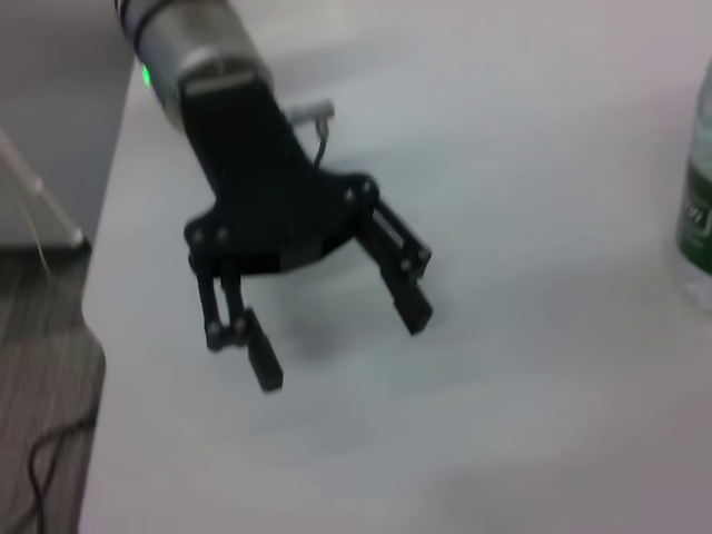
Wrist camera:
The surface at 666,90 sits 45.2cm from the camera.
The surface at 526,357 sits 33.5cm from the camera.
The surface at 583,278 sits 36.1cm from the camera.
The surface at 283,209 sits 29.1cm from the camera.
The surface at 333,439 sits 32.6cm from the camera.
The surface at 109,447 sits 35.1cm from the camera.
